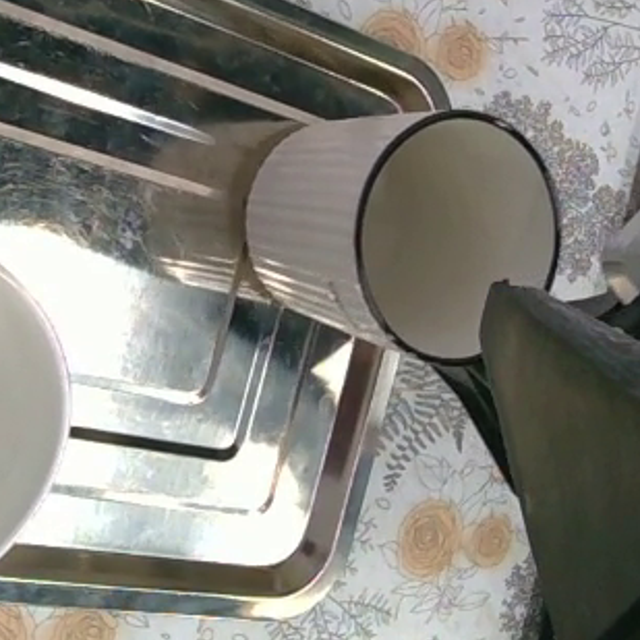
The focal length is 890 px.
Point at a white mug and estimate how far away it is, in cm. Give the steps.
Position in the image: (404, 214)
Edge pixels: (247, 236), (558, 236)
Span in pixels = 558 - 247 = 311 px
Real span ≈ 12.2 cm
Depth = focal length × real span / span in pixels = 890 × 12.2 / 311 = 34.9 cm
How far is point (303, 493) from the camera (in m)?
0.401
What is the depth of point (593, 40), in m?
0.473
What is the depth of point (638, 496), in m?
0.093
